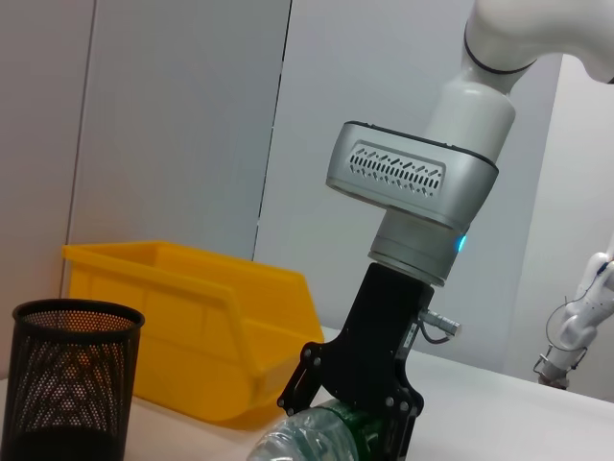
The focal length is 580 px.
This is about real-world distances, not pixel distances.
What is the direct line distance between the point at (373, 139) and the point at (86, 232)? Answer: ~33.9 cm
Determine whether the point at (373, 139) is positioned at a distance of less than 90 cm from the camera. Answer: Yes
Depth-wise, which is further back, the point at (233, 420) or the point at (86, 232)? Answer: The point at (86, 232)
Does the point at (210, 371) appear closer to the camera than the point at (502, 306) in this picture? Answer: Yes
